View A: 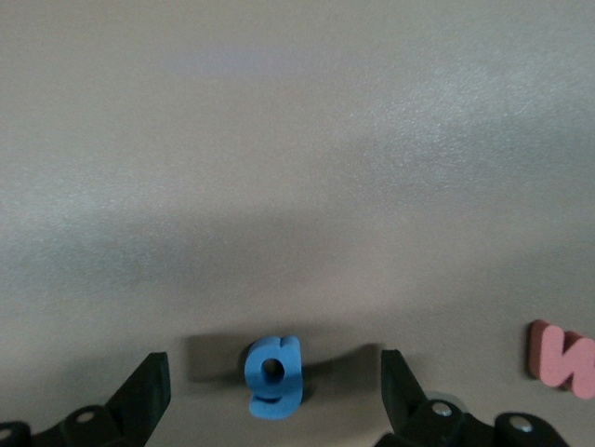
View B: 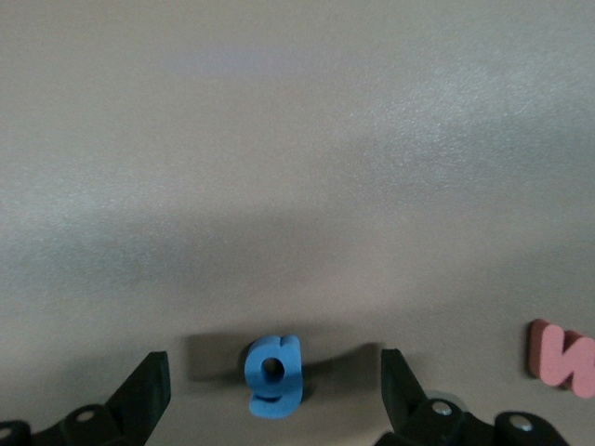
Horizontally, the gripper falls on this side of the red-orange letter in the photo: left
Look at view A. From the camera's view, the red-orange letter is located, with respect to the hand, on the right.
